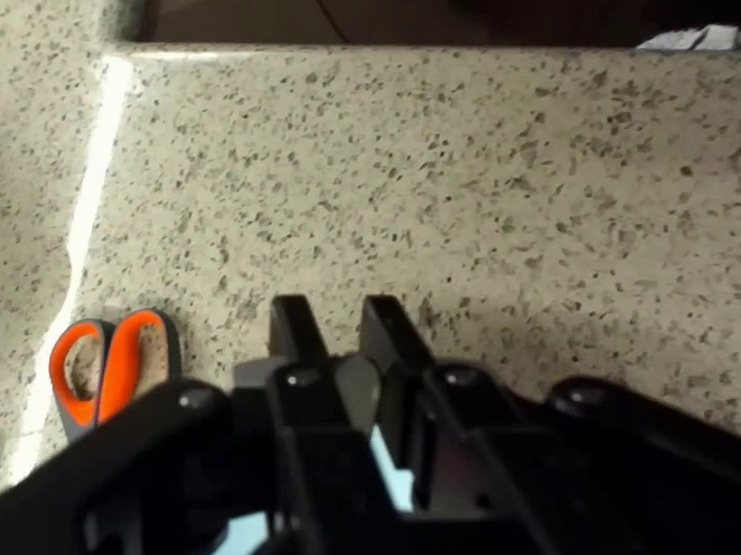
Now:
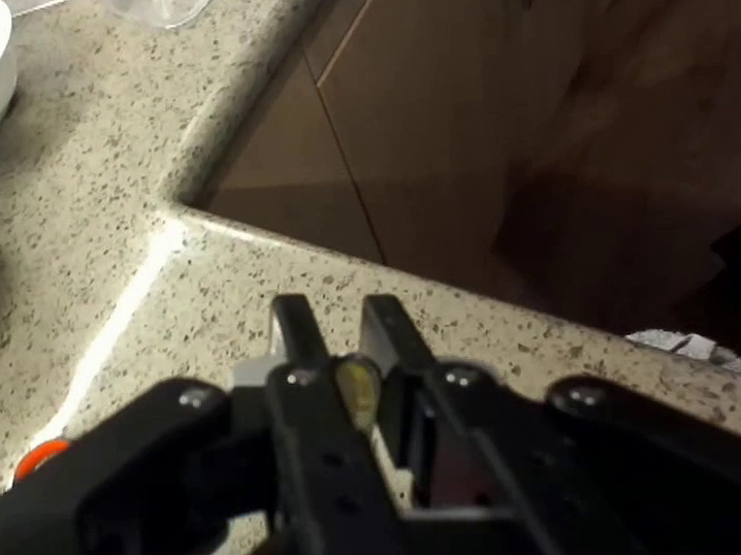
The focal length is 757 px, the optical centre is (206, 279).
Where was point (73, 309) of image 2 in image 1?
[50, 188]
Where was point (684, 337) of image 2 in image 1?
[700, 32]
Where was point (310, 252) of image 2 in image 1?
[283, 53]
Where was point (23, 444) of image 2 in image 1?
[45, 336]
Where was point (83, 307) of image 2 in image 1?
[59, 183]
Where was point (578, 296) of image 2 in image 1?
[544, 24]
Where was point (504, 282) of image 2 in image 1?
[466, 30]
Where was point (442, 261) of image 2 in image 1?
[401, 26]
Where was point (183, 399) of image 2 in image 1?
on the gripper
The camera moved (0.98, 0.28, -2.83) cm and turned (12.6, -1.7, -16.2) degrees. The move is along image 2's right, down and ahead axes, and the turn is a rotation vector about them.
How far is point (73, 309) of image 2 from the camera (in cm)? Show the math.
Same point in image 1: (50, 188)
Lens distortion: small
With the camera's turn undone = (50, 188) rotated by (-12.6, 1.7, 16.2) degrees = (82, 317)
Disparity in x = 82 - 73 = 9 px, too small to triangulate
Estimated depth ≈ 45.8 cm
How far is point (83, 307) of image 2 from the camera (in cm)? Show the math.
Same point in image 1: (59, 183)
Lens distortion: small
With the camera's turn undone = (59, 183) rotated by (-12.6, 1.7, 16.2) degrees = (92, 314)
Disparity in x = 92 - 83 = 9 px, too small to triangulate
Estimated depth ≈ 45.6 cm
